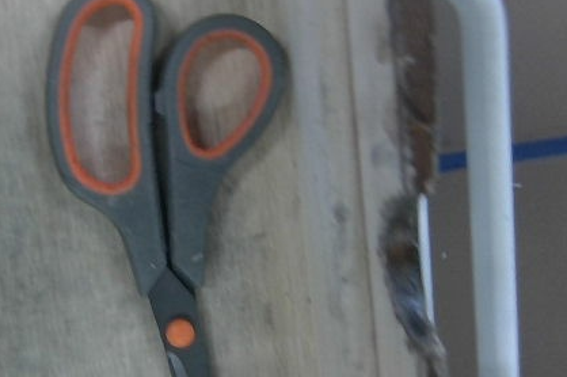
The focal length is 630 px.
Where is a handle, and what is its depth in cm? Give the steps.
Pixel: (128, 201)
Edge pixels: (50, 140), (149, 136)
Size in pixels = √((149 − 50)² + (140 − 136)²) = 99 px
Physical size ≈ 3.2 cm
Depth = focal length × physical size / size in pixels = 630 × 3.2 / 99 = 20.4 cm
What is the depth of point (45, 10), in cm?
20.6
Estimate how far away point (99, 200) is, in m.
0.208
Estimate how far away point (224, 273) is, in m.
0.224
